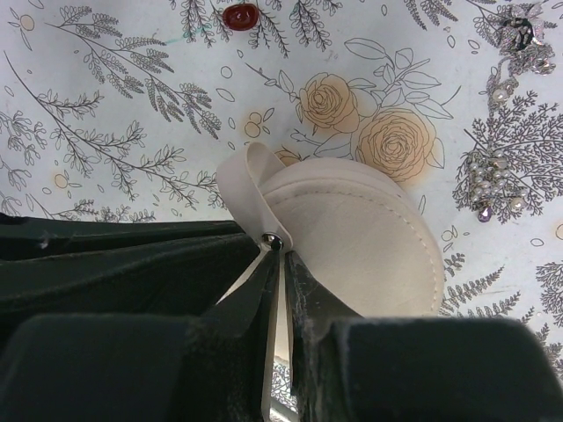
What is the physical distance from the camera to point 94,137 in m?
0.204

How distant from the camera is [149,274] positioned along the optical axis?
0.357 feet

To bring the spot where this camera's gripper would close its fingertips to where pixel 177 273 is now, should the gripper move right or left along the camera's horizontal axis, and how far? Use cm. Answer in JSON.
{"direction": "left", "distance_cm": 3.6}

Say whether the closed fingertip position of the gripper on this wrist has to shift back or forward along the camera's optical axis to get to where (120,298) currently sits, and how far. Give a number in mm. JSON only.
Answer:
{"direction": "back", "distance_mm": 46}

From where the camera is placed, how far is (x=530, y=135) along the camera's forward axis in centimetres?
16.5

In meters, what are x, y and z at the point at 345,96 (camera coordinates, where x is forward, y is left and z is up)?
(0.174, -0.031, 0.060)

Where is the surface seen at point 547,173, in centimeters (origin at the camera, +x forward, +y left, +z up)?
(16.9, -13.1, 2.1)

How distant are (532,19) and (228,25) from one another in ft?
0.456

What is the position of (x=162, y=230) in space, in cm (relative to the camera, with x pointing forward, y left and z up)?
(12.7, 4.5, -0.6)

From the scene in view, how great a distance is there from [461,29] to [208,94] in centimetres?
12.7

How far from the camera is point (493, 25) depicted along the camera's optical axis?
0.155 meters

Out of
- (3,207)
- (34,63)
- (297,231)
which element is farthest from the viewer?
(3,207)

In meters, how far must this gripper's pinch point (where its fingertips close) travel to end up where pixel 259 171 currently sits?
0.041

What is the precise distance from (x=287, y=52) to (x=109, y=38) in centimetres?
9.8

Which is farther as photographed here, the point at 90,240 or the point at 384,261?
the point at 384,261

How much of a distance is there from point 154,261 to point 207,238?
0.094 ft

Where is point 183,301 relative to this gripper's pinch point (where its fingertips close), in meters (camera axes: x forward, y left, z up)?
(-0.025, 0.036, -0.013)

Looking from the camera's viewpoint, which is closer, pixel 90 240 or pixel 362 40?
pixel 90 240

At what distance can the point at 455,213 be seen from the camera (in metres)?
0.182

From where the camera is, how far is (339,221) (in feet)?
0.483

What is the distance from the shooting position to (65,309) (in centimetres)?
9.1

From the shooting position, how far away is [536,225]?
6.97 inches

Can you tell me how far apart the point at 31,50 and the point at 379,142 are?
0.664 ft

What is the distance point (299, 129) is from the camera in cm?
18.3

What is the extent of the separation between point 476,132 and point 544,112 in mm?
31

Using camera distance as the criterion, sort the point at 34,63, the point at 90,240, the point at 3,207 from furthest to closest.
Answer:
the point at 3,207
the point at 34,63
the point at 90,240
